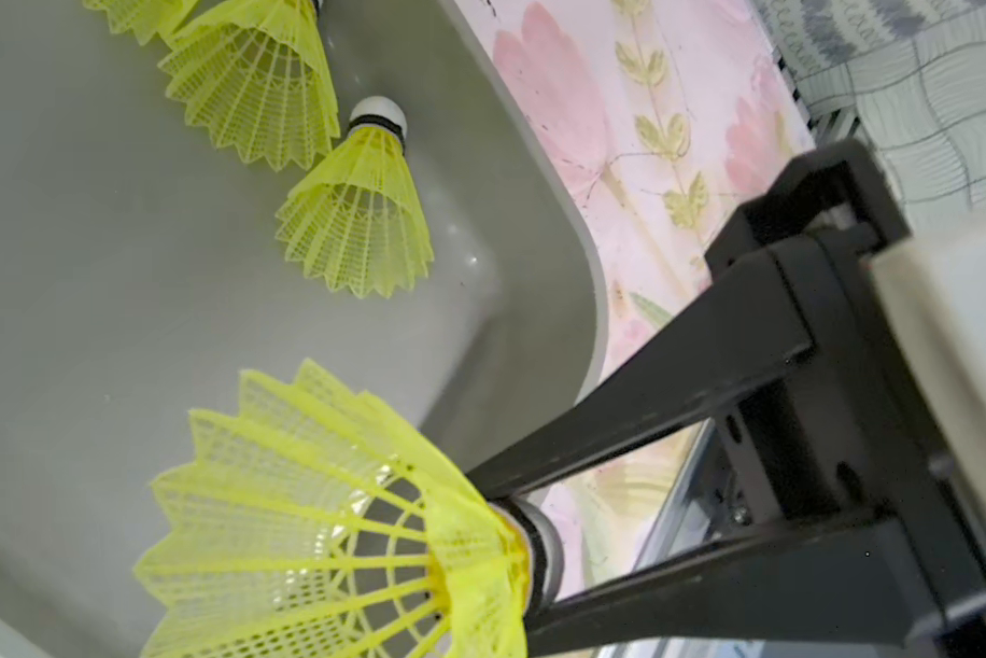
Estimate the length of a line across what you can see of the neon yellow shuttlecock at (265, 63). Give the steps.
Real span ~ 6.2 cm
Opposite edges: (167, 75), (324, 56)
Span in the image = sqrt((324 - 167)**2 + (75 - 56)**2) = 158 px
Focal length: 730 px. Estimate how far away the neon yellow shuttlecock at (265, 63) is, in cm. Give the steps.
Depth = focal length * real span / span in the image = 730 * 6.2 / 158 = 28.6 cm
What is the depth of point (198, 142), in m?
0.287
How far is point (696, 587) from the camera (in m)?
0.136
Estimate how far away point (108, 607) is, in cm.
25.1
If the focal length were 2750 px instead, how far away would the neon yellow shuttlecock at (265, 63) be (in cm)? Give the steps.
Depth = focal length * real span / span in the image = 2750 * 6.2 / 158 = 107.9 cm
